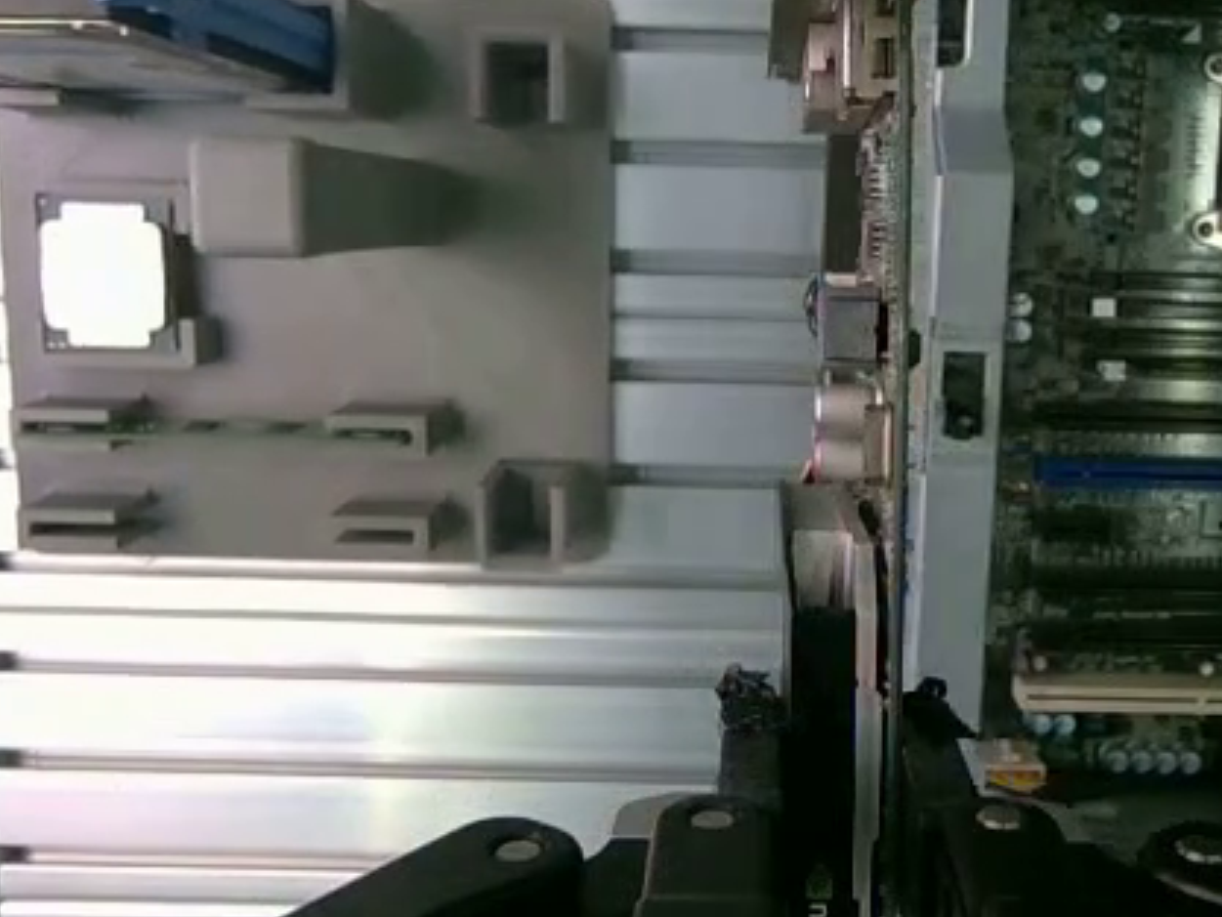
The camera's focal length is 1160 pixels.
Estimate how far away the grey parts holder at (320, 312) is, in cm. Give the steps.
Physical size ~ 21.7 cm
Opposite edges: (7, 275), (608, 275)
Apparent size = 608 - 7 = 601 px
Distance = focal length * physical size / apparent size = 1160 * 21.7 / 601 = 41.9 cm
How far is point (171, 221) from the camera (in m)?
0.401
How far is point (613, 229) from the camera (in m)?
0.422
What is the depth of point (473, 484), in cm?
42.7
